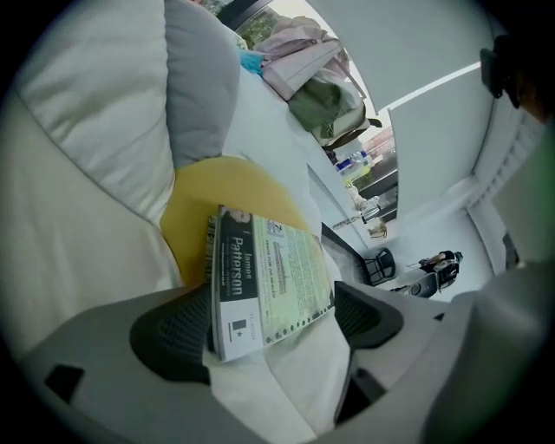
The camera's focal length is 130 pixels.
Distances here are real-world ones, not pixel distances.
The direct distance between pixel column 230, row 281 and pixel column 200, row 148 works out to 23.0 cm.
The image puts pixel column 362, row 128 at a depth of 42.7 cm.
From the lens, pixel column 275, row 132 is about 33.3 cm away.
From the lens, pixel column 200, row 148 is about 20.3 cm away.
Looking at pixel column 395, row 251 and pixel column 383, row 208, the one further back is pixel column 395, row 251.
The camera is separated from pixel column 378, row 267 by 208.3 cm.
